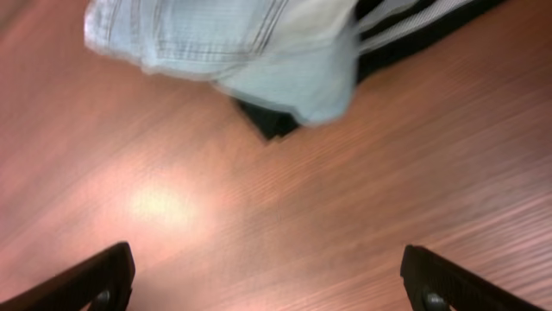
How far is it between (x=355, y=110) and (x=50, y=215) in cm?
44.4

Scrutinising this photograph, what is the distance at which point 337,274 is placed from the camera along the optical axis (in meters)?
0.314

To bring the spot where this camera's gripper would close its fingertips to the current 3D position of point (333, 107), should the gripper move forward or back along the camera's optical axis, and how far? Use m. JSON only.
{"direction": "forward", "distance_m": 0.121}

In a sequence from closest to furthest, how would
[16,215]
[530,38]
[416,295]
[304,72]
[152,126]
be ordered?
[416,295], [304,72], [530,38], [152,126], [16,215]

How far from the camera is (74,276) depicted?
6.6cm

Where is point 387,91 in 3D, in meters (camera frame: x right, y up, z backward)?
(0.114, 0.063, -0.279)

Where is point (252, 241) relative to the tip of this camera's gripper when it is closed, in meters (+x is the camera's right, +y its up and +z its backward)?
(-0.025, -0.068, -0.238)

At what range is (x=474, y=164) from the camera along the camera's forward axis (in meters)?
0.269

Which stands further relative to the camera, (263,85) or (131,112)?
(131,112)

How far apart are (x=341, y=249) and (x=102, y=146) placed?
0.326 m

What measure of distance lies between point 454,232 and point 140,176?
14.42 inches

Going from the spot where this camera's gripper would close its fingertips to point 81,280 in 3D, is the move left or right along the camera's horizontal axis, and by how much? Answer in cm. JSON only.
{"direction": "left", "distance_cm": 4.6}

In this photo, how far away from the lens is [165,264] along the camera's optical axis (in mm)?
366

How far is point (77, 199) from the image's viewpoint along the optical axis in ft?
1.266

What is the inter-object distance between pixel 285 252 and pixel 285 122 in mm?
151

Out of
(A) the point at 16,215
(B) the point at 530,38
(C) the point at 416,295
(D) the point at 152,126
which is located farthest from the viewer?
(A) the point at 16,215

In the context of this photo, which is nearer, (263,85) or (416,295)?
(416,295)

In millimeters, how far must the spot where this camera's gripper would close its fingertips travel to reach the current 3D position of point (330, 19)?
151

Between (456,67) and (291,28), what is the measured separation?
0.177 meters

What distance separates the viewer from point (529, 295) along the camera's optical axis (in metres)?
0.272

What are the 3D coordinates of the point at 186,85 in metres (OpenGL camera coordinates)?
(-0.102, 0.080, -0.327)

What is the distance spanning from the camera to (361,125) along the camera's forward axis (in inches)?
11.36

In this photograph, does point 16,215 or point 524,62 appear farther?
point 16,215

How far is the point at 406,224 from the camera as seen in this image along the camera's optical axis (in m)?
0.290

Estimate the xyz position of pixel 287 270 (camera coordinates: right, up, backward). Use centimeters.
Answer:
(1.7, -13.6, -32.7)

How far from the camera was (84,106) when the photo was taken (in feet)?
1.194
